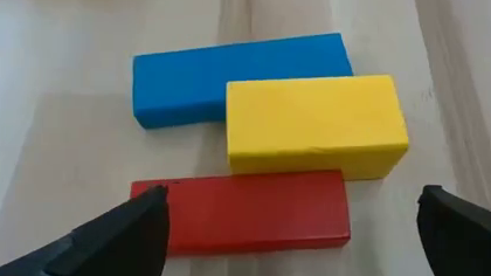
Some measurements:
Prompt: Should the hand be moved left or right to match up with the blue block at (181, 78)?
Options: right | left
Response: left

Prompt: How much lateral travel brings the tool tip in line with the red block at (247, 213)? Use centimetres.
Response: 1.5 cm left.

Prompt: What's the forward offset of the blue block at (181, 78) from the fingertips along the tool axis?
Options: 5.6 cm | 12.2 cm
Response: 5.6 cm

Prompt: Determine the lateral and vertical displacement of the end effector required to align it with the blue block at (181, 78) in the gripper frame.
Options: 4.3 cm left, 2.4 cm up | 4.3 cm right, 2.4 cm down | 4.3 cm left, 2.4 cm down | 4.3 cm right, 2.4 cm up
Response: 4.3 cm left, 2.4 cm up

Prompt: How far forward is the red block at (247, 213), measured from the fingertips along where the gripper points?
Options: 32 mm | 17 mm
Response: 17 mm

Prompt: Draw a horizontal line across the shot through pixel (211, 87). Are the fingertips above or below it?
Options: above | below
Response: below

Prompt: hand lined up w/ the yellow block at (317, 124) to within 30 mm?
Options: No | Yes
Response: Yes

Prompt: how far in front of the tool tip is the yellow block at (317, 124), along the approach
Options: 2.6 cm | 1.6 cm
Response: 2.6 cm

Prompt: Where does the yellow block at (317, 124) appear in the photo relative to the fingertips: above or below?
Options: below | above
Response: above

